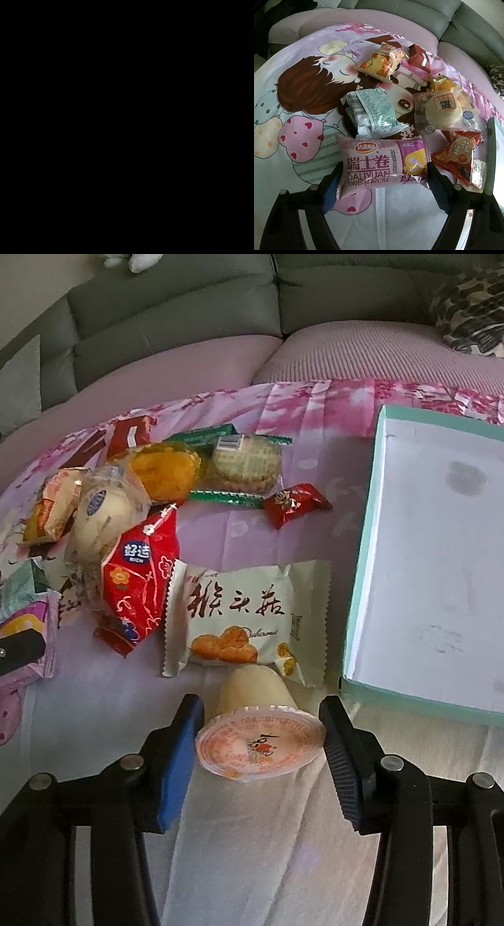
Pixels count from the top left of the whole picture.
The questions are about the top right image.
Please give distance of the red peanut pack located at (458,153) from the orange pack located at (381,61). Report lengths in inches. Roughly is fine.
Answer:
7
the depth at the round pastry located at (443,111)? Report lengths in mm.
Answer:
135
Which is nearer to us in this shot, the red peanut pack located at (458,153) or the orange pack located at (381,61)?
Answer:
red peanut pack
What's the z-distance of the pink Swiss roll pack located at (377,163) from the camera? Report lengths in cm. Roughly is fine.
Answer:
9
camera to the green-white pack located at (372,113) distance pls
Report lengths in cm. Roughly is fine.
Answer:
13
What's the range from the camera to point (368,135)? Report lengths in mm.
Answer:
131
